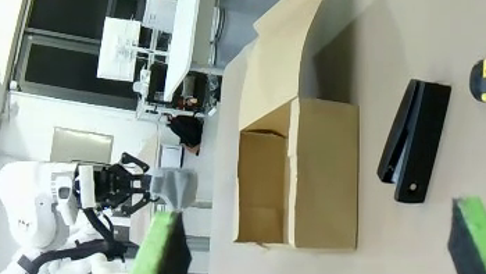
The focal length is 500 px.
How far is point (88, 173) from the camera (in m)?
0.83
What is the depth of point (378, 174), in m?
0.52
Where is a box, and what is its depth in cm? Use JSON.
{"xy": [299, 141], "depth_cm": 59.1}
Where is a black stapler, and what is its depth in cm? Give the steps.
Pixel: (413, 141)
Edges: (397, 201), (427, 82)
Span in the image = √((427 - 397)² + (201 - 82)²) = 123 px
Physical span ≈ 11.9 cm
Distance = focal length · physical span / span in the image = 500 · 11.9 / 123 = 48.4 cm
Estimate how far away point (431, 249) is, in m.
0.46
